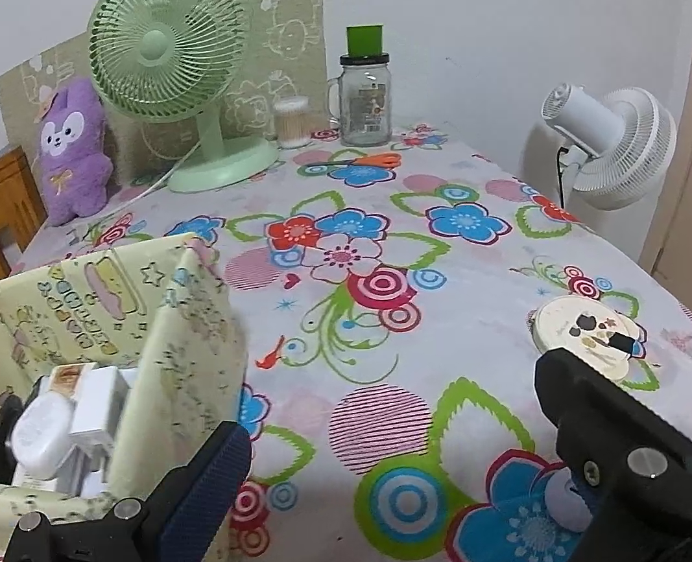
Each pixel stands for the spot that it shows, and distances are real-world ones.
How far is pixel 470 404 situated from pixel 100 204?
1.926 feet

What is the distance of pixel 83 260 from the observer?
0.202 m

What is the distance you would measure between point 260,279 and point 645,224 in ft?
4.296

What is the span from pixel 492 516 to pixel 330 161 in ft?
1.581

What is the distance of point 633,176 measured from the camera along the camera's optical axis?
1.869ft

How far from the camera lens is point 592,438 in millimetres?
59

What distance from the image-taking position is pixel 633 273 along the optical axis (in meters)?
0.291

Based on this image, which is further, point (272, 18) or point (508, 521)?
point (272, 18)

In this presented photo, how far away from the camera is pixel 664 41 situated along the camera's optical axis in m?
0.682

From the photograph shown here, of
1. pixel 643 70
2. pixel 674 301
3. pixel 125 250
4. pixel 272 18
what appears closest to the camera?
pixel 125 250

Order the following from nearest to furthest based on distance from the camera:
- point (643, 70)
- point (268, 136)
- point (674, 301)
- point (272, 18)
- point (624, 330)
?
1. point (624, 330)
2. point (674, 301)
3. point (272, 18)
4. point (268, 136)
5. point (643, 70)

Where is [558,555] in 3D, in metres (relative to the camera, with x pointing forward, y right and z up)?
(0.133, 0.094, -0.128)

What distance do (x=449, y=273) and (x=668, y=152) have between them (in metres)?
0.594

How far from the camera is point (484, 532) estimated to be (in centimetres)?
15.1

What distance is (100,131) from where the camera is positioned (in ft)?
1.658

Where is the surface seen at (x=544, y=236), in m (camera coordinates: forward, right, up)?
(0.346, 0.187, 0.045)

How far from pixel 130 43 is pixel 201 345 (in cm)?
39.2

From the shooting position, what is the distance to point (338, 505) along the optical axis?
0.173m

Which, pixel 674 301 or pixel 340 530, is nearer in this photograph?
pixel 340 530

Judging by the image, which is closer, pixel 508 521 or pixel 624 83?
pixel 508 521

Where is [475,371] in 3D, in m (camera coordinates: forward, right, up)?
(0.231, 0.079, -0.056)

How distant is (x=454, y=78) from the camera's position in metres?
0.687

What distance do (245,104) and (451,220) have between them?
1.450 ft
